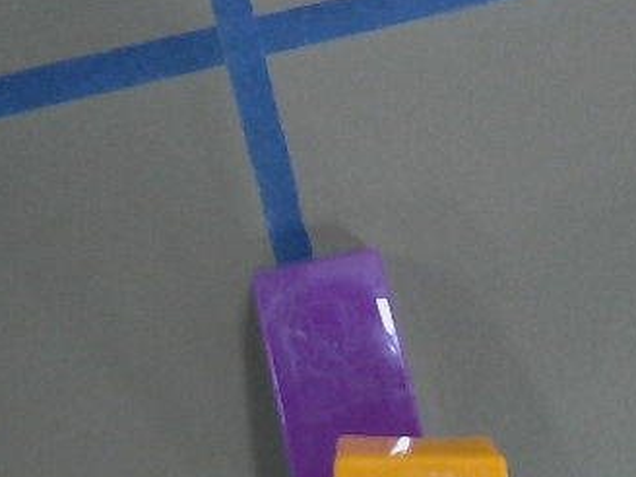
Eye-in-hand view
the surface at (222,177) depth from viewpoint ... 9 inches
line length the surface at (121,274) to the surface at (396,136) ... 3 inches
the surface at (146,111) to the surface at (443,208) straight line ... 3 inches
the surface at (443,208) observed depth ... 9 inches
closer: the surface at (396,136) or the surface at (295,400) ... the surface at (295,400)
